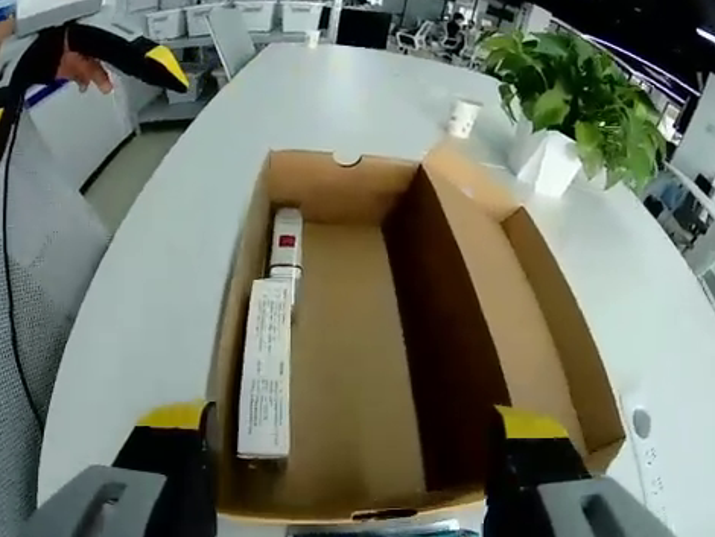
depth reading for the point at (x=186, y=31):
151.1 cm.
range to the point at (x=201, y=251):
30.1 cm.
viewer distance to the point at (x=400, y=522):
16.9 cm.
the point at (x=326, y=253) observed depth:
32.5 cm.
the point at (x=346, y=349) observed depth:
25.8 cm.
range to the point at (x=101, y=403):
17.8 cm.
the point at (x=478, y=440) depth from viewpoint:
16.8 cm.
